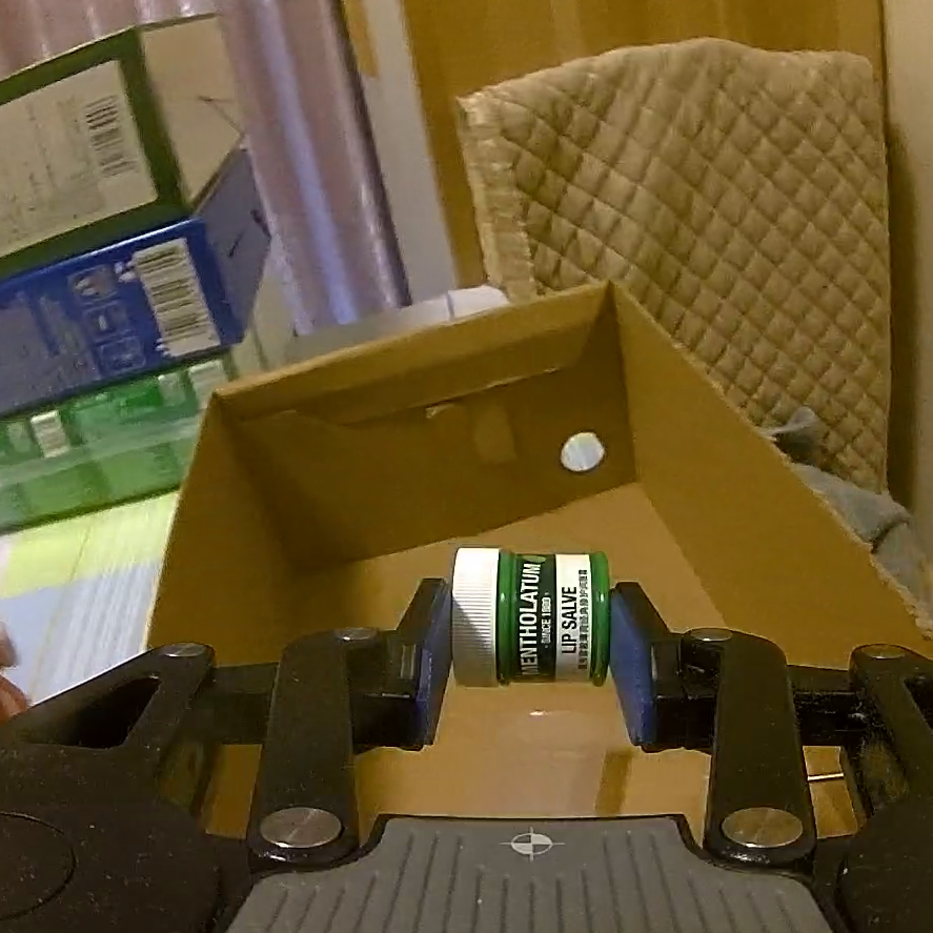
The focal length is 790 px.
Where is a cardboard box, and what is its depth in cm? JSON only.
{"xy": [108, 446], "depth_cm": 50.1}
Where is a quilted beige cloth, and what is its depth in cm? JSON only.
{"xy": [710, 176], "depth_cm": 68.7}
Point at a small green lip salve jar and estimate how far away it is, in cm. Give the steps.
Pixel: (529, 616)
Opposite edges: (530, 554), (530, 680)
Apparent span = 680 - 554 = 126 px
Physical span ≈ 2.2 cm
Depth = focal length × physical span / apparent span = 790 × 2.2 / 126 = 13.8 cm
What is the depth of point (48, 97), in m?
0.38
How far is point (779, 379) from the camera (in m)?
0.78
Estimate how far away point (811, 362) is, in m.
0.78
